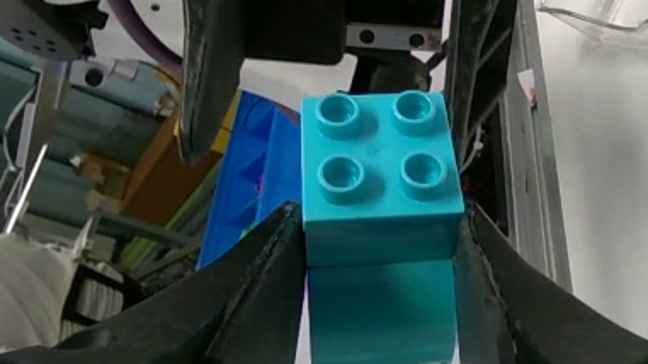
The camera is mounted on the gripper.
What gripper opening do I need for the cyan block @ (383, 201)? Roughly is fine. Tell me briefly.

About 3 cm across.

